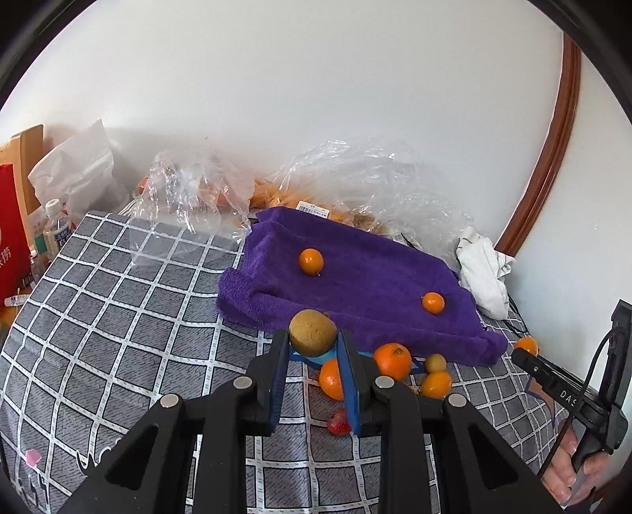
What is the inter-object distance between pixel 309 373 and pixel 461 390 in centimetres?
20.1

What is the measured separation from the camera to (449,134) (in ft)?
1.395

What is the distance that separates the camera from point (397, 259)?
16.48 inches

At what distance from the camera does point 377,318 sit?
292 mm

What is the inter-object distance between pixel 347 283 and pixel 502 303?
329mm

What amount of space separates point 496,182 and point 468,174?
0.380 feet

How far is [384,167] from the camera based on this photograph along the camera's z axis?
0.448 metres

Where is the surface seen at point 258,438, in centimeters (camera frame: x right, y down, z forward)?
(-4.0, 12.2, 14.9)

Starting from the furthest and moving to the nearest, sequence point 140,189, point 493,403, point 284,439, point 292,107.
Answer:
point 292,107 → point 140,189 → point 493,403 → point 284,439

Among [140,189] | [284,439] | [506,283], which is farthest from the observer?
[506,283]

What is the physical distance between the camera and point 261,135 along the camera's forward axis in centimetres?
41.7

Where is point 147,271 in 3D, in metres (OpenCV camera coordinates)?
(-0.188, -0.004, 0.232)

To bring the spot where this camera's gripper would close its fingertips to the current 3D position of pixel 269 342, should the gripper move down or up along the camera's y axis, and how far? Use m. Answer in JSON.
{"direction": "down", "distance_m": 0.030}

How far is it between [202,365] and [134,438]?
5.66 inches

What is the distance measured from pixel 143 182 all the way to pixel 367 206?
43.5 centimetres

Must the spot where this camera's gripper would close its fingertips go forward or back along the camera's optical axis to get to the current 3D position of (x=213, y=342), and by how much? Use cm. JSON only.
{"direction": "forward", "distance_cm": 6.5}

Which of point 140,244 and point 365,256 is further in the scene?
point 365,256

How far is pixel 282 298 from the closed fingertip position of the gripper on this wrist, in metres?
0.113

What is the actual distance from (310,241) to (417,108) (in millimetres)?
379

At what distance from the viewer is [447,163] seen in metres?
0.471

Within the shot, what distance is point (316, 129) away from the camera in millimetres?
420

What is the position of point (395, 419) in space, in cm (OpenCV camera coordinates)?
(2.3, 4.0, 5.6)

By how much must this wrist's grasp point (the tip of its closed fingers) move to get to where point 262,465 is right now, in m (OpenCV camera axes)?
(-0.035, 0.101, 0.001)

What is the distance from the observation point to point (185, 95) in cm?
33.9

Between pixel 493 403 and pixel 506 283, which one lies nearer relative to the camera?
pixel 493 403

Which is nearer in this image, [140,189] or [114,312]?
[114,312]

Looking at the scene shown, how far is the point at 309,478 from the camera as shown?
0.129 m
